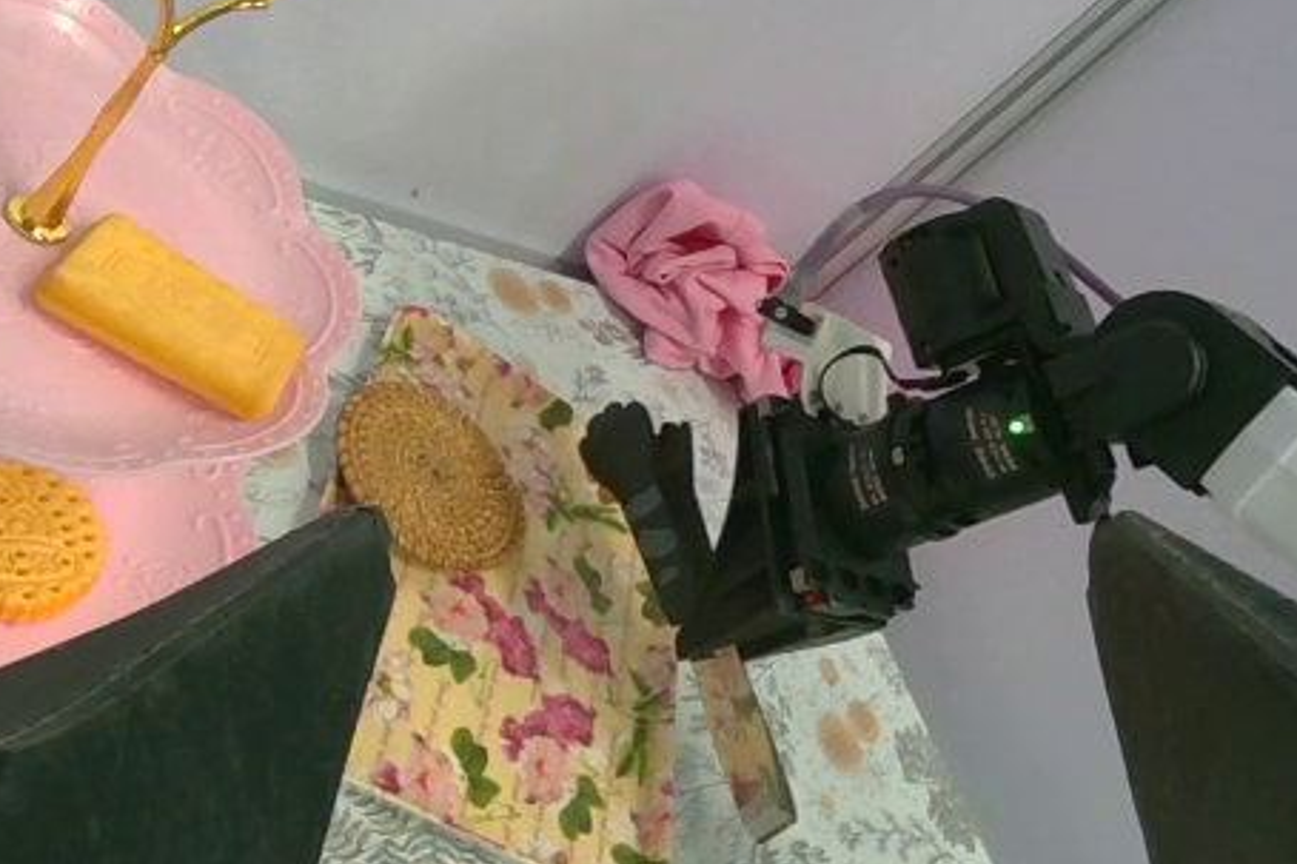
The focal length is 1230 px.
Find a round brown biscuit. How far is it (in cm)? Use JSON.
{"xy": [420, 457], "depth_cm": 61.8}
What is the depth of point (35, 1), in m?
0.31
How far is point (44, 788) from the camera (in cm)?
7.7
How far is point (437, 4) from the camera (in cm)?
67.0
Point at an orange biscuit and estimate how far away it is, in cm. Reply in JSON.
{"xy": [9, 534], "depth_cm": 33.2}
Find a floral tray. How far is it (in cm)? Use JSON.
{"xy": [523, 694], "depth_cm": 59.0}
